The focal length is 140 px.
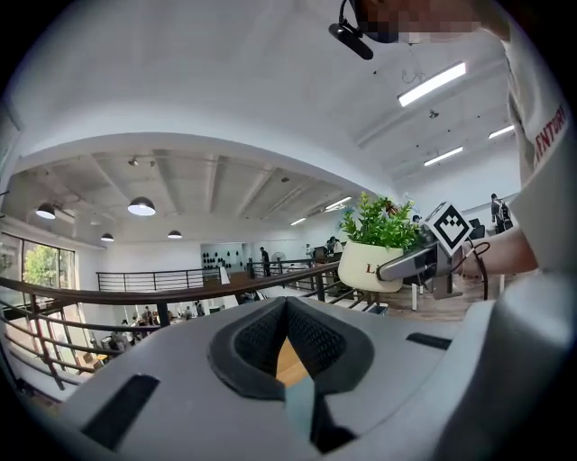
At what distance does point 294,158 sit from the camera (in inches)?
56.14

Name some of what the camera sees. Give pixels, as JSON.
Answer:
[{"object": "pot", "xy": [364, 266]}]

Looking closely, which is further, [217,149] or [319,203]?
[319,203]

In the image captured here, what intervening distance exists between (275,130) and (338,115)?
189.1 centimetres

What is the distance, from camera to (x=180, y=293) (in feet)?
2.151

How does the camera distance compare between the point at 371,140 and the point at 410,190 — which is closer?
the point at 371,140

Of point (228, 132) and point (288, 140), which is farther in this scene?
point (288, 140)

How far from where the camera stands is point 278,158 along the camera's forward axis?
4.537ft

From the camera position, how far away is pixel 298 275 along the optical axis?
3.706 ft

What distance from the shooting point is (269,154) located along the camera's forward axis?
51.07 inches

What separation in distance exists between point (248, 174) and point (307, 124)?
2.825 m

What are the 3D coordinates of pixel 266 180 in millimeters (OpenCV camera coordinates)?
(-656, -1699, 4391)

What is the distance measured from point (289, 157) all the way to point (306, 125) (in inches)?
39.82

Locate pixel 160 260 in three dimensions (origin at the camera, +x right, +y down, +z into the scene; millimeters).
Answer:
(-5713, 1373, 4845)

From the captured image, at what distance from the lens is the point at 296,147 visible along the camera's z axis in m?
1.514

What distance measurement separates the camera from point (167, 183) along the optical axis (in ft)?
11.390

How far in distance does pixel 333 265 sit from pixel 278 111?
2164 millimetres

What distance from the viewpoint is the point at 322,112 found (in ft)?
7.275
